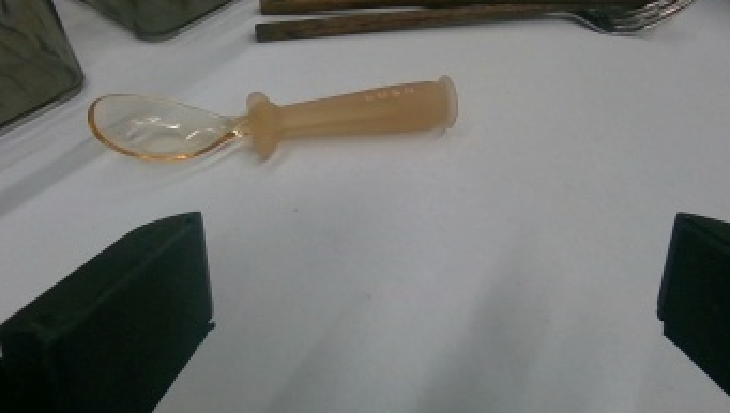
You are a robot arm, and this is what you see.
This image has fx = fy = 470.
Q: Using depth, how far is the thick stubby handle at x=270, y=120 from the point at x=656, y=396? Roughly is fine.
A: About 16 cm.
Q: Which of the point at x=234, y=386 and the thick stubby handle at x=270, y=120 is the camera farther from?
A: The thick stubby handle at x=270, y=120 sits farther back.
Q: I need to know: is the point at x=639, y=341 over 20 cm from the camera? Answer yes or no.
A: no
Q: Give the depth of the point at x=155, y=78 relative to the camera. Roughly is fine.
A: 19 cm from the camera.
